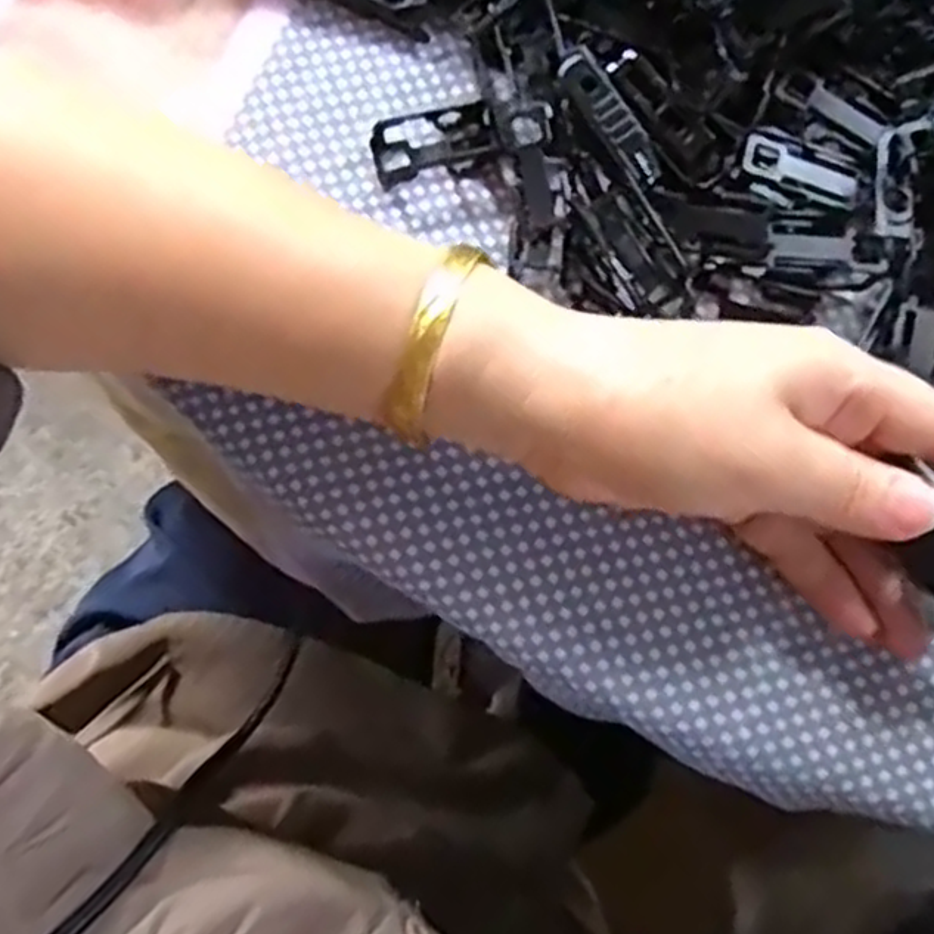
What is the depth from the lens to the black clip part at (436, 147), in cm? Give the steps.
Opposite edges: (372, 157), (497, 132)
Actual size across the line of sight ≈ 4.1 cm
Size in pixels = √((497 - 372)² + (157 - 132)²) = 127 px
Focal length ≈ 950 px
Depth = focal length · actual size / size in pixels = 950 · 4.1 / 127 = 30.7 cm
